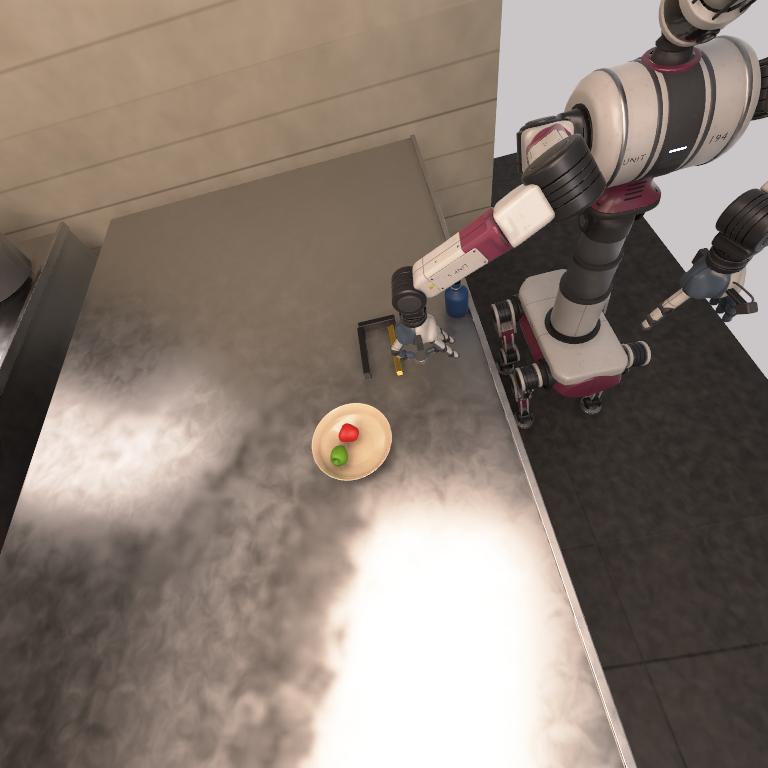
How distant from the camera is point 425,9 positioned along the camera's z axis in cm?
161.1

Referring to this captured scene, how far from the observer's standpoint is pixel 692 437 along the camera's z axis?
176.9cm

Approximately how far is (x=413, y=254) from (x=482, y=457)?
786 millimetres

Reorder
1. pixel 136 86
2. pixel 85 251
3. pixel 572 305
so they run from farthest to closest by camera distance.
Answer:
1. pixel 85 251
2. pixel 136 86
3. pixel 572 305

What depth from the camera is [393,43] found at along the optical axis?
66.54 inches

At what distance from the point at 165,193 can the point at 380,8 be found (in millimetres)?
1337

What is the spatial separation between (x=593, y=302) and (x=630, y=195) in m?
0.377

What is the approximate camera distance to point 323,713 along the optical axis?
2.701 feet

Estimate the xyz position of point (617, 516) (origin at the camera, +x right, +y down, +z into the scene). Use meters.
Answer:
(0.980, 0.556, 1.669)

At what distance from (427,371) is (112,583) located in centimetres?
101.8

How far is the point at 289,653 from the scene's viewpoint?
2.912 ft

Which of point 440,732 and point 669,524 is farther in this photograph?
point 669,524

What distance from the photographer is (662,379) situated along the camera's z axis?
192.3 cm

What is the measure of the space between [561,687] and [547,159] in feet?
3.115

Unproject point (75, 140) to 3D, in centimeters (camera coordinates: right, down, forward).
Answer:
(-141.5, -111.7, 182.4)

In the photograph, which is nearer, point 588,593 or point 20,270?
point 588,593

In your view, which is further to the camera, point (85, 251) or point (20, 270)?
point (85, 251)

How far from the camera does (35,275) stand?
5.920 feet

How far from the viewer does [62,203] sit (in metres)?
2.056

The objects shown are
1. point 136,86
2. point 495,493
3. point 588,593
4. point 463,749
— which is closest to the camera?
point 463,749

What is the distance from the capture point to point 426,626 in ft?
2.840

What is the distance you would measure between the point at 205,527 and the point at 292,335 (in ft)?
2.099

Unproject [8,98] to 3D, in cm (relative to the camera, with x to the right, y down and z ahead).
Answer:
(-156.7, -119.2, 165.9)
